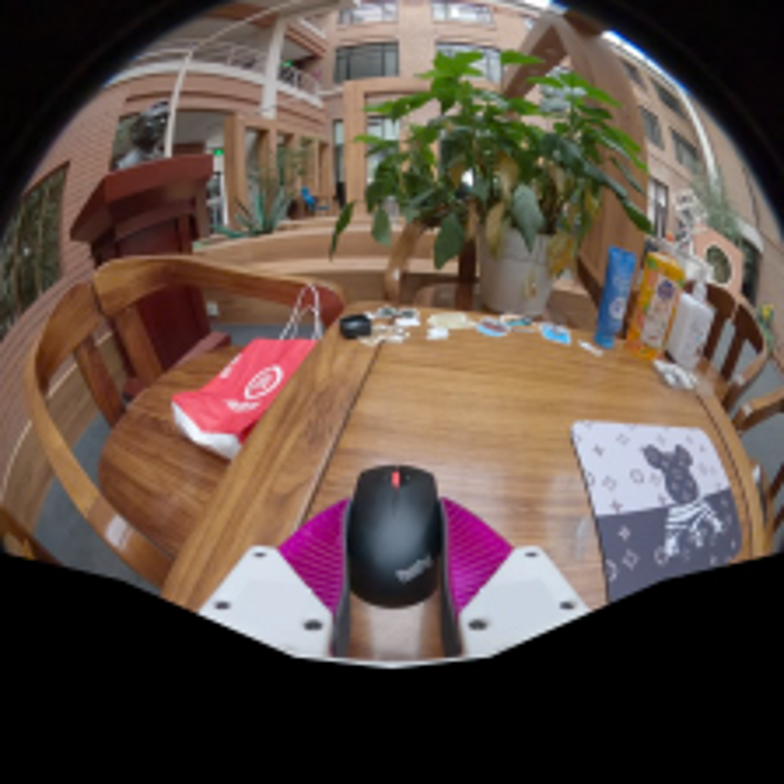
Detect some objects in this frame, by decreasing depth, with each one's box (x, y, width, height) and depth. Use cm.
1. red paper bag: [172, 340, 143, 118], 45.3 cm
2. sticker: [427, 312, 49, 17], 44.3 cm
3. sticker: [500, 315, 36, 17], 44.3 cm
4. sticker: [476, 318, 35, 18], 42.9 cm
5. sticker: [539, 322, 31, 24], 42.3 cm
6. small black case: [340, 315, 31, 25], 39.2 cm
7. blue tube: [595, 248, 42, 102], 32.0 cm

